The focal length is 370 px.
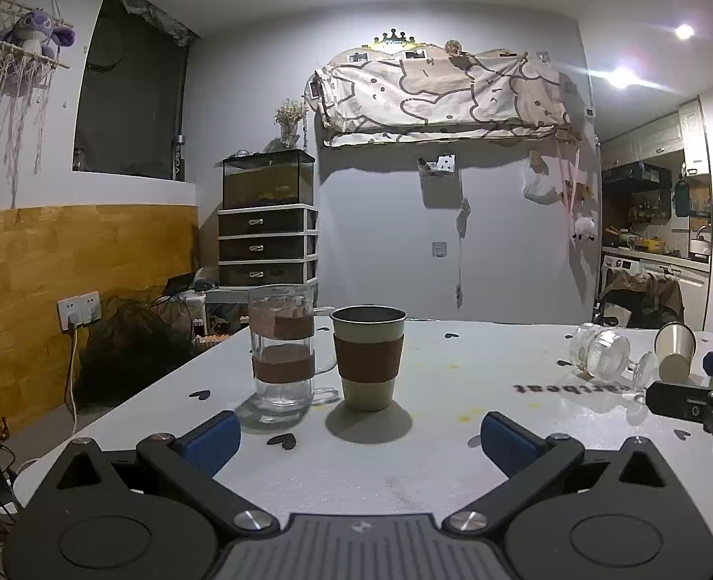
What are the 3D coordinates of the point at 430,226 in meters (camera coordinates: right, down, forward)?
(0.276, -0.238, 1.332)

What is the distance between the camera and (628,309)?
1.17 m

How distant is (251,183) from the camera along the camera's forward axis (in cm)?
124.1

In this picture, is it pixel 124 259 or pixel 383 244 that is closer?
pixel 124 259

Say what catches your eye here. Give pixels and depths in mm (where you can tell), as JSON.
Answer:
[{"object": "sleeved cup", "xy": [369, 356], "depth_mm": 367}, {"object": "glass mug", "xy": [281, 352]}]

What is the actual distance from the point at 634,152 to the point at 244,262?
307.3cm

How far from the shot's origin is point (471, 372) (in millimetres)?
491

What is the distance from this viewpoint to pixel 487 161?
1.25 metres

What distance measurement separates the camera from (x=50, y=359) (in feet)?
2.35

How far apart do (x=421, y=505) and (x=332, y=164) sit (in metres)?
1.31

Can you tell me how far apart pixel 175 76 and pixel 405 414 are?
1.74 m

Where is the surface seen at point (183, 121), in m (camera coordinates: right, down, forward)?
(-0.799, -0.806, 1.433)

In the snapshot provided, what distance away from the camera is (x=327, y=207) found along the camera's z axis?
54.77 inches

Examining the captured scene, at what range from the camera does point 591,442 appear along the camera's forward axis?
0.944ft

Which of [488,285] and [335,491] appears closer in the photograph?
[335,491]

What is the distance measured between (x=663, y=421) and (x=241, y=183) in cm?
134.9

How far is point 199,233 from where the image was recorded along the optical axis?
1492mm

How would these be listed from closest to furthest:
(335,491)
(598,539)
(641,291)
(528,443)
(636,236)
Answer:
(598,539) → (528,443) → (335,491) → (641,291) → (636,236)
